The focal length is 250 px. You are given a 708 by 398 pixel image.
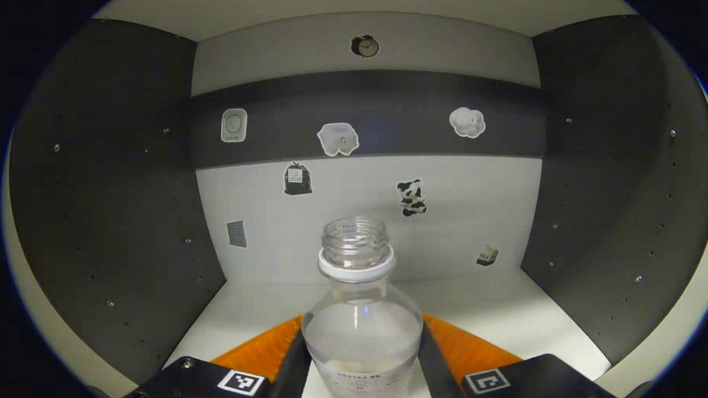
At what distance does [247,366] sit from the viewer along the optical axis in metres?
0.07

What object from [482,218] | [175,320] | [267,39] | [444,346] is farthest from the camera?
[482,218]

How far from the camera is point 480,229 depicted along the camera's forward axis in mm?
312

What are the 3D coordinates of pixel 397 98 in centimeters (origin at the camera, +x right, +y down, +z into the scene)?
(4.9, -13.3, 26.3)

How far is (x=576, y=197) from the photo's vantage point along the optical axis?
8.23 inches

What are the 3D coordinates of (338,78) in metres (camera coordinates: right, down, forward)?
(-0.019, -0.160, 0.257)

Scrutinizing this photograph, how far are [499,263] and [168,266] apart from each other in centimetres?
46.6

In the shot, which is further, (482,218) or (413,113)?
(482,218)

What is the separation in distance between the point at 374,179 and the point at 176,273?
0.924 ft

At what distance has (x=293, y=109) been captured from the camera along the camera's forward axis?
270 mm

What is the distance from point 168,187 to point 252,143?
124 mm

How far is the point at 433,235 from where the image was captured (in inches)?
12.47

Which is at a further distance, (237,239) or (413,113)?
(237,239)

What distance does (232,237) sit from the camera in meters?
0.33

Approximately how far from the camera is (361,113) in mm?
270

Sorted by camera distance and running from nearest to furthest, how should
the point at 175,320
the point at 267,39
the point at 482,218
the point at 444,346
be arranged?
the point at 444,346 → the point at 175,320 → the point at 267,39 → the point at 482,218

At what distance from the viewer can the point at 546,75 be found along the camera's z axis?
21.8 cm

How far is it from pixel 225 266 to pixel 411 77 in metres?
0.40

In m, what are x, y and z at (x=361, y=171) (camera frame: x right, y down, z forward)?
(0.009, -0.038, 0.292)

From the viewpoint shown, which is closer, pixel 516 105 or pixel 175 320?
pixel 175 320

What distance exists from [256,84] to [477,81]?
0.896 feet

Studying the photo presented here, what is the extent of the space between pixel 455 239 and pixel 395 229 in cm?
8.9

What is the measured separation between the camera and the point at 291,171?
11.60 inches
